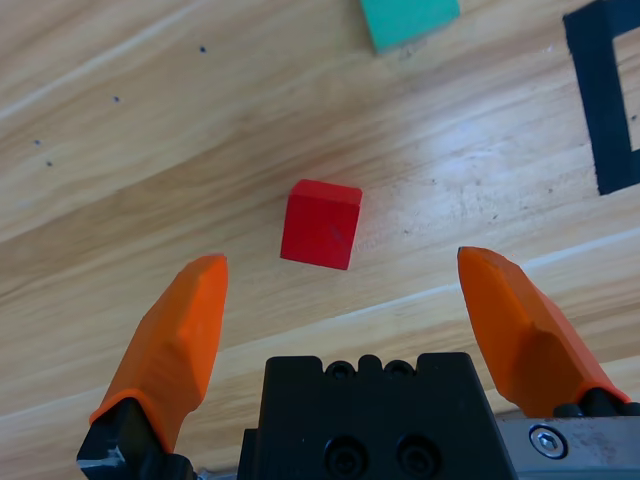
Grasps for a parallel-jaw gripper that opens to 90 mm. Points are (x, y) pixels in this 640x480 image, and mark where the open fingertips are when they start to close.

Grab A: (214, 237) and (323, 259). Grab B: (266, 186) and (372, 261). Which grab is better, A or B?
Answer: B

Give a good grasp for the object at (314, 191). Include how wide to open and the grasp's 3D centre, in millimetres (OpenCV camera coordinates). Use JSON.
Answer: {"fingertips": [[276, 208], [374, 226]], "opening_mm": 62, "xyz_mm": [4, -16, 245]}

